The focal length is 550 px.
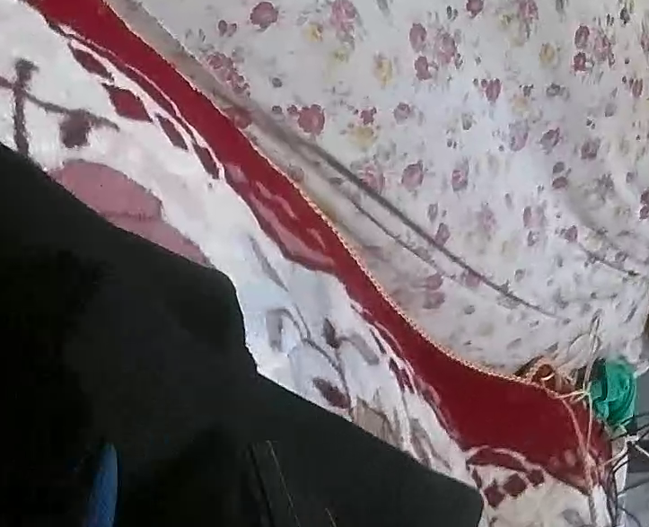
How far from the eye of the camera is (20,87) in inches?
6.83

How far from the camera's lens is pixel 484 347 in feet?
2.120

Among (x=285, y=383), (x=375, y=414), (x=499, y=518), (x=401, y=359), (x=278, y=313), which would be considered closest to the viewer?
(x=285, y=383)

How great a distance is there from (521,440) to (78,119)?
1.932ft

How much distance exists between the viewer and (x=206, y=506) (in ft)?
0.408

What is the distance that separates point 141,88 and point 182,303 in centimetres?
17.5

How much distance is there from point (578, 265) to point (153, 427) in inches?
27.93

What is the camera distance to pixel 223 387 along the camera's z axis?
14.3cm

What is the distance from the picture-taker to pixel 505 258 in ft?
1.986

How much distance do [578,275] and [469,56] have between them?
35.4 cm

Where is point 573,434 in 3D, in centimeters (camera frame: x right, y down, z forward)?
(32.8, 19.9, 63.0)

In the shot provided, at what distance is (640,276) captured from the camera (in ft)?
2.556

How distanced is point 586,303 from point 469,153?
0.334 m

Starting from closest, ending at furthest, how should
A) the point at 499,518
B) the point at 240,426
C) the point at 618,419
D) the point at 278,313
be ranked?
1. the point at 240,426
2. the point at 278,313
3. the point at 499,518
4. the point at 618,419

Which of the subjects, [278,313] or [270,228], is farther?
[270,228]

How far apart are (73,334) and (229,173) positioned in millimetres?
226

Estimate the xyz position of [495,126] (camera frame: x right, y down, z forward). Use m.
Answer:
(0.187, -0.146, 0.560)

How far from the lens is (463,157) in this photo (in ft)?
1.742

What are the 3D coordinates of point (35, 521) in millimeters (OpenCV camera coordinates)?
(-44, 41, 71)

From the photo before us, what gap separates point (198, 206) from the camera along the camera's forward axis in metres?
0.257

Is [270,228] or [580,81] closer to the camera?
[270,228]

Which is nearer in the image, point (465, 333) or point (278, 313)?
point (278, 313)

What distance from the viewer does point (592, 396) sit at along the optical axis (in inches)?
30.87
